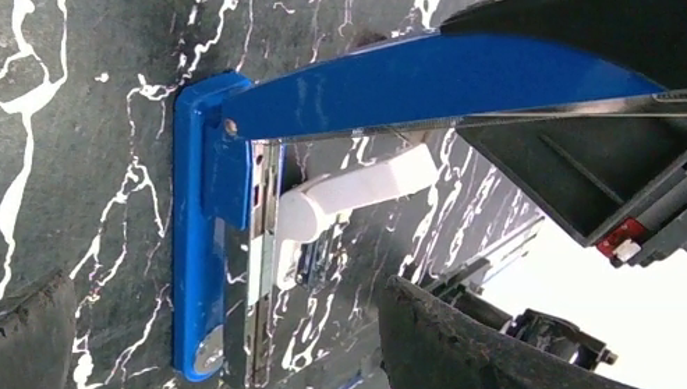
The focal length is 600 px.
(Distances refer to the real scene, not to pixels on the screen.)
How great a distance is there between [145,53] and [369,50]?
73 millimetres

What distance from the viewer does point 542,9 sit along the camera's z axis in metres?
0.131

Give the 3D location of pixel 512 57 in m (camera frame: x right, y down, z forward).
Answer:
(0.035, -0.029, 0.139)

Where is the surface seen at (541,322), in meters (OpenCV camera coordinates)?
(0.174, 0.116, 0.577)

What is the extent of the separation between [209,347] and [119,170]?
0.115 metres

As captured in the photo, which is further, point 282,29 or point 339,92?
point 282,29

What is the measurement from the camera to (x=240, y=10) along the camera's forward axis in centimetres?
21.1

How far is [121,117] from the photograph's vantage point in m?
0.185

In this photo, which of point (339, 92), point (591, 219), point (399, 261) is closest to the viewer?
point (339, 92)

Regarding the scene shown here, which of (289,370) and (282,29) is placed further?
(289,370)

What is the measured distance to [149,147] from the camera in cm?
20.2

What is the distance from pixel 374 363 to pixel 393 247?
146 mm

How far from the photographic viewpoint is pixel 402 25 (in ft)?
1.039

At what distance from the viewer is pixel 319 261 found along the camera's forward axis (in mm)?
328

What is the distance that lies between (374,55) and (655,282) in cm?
75.3

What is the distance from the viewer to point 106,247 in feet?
0.669

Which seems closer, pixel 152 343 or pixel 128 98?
pixel 128 98

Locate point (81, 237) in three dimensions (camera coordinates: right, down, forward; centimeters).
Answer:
(-8.8, 1.4, 19.1)

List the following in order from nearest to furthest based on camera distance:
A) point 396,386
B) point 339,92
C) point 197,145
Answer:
point 396,386
point 339,92
point 197,145

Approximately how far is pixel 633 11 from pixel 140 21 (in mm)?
127

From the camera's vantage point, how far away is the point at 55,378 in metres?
0.122

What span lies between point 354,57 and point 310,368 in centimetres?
30.4

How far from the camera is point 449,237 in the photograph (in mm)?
554
